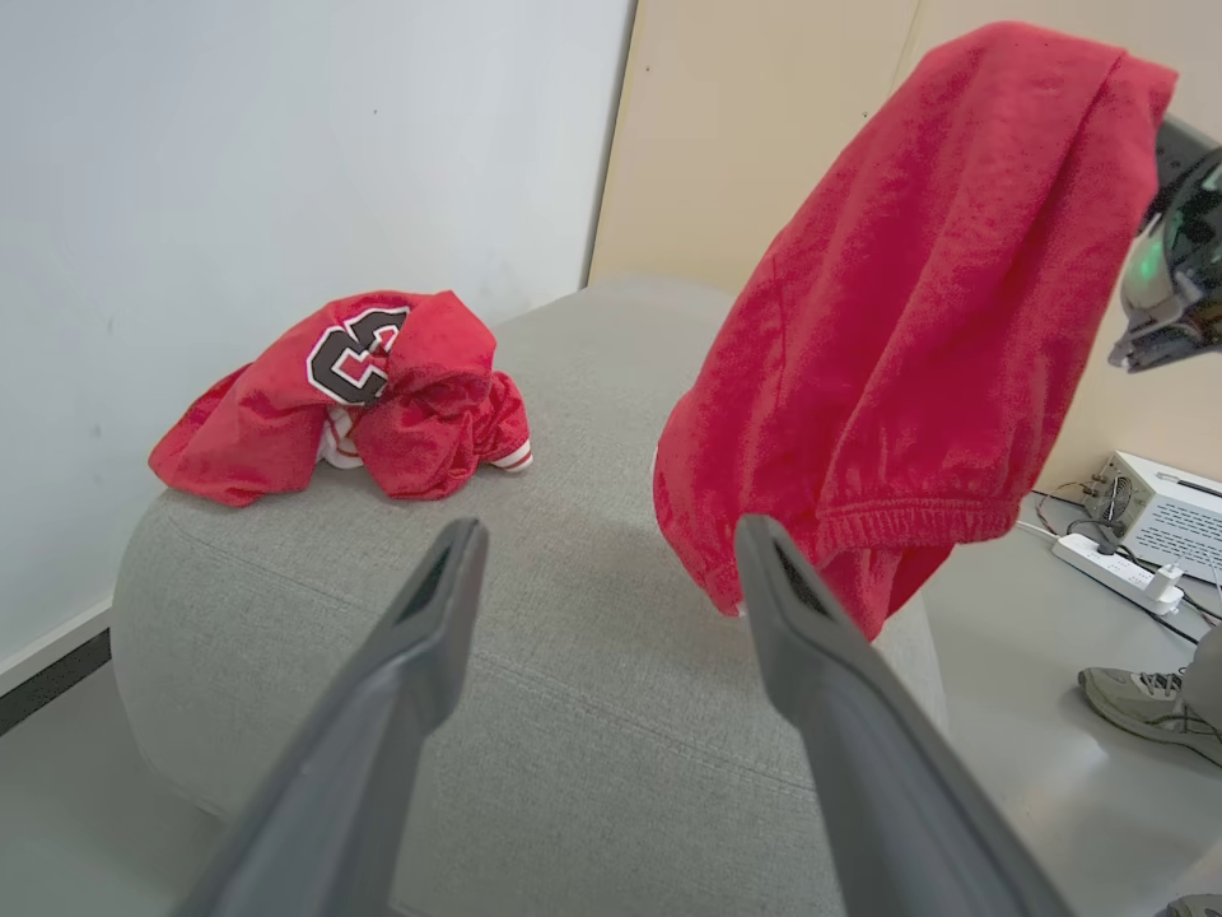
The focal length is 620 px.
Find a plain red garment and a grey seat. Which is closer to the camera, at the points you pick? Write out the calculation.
Plain red garment: pixel (926, 292), depth: about 19.6 cm
Grey seat: pixel (569, 661), depth: about 34.1 cm
Comparison: 19.6 < 34.1
Closer: plain red garment
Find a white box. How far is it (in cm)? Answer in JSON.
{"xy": [1193, 515], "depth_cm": 120.0}
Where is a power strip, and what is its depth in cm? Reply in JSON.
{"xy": [1118, 573], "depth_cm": 115.7}
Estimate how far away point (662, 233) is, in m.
1.451
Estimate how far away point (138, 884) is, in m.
0.483
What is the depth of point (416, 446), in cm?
38.7
